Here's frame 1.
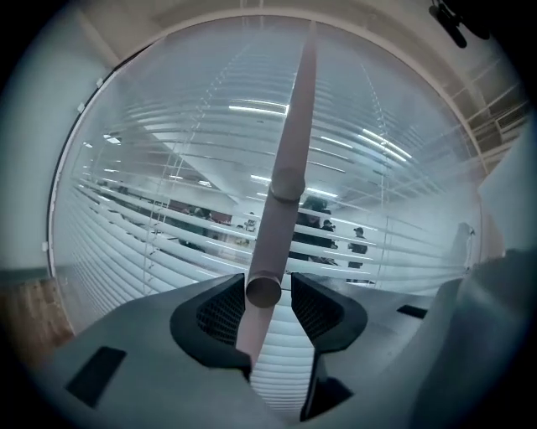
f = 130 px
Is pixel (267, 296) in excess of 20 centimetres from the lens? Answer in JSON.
{"value": false}
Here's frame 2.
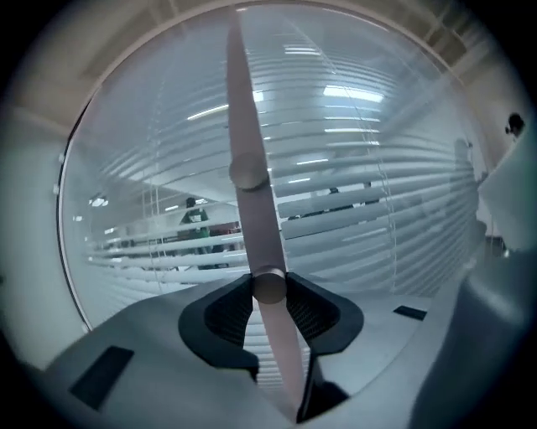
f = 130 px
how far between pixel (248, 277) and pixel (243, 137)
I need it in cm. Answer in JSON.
{"value_cm": 13.3}
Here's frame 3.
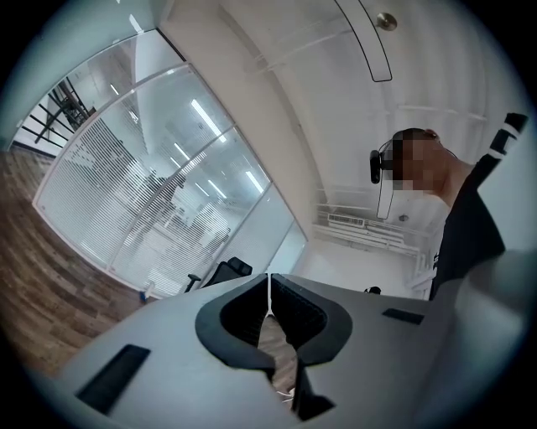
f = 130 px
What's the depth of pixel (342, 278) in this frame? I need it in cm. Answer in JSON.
{"value_cm": 273.1}
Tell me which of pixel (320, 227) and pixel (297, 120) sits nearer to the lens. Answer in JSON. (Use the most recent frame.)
{"value": "pixel (297, 120)"}
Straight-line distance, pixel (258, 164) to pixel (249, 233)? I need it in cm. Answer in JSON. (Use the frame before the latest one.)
{"value_cm": 6.5}
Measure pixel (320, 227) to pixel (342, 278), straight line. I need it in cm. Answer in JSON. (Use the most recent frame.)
{"value_cm": 148.6}
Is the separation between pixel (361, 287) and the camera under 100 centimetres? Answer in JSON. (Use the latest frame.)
{"value": false}
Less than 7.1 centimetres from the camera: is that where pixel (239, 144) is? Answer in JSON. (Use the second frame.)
{"value": false}
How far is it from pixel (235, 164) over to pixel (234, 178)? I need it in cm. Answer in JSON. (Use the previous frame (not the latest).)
{"value_cm": 1.5}
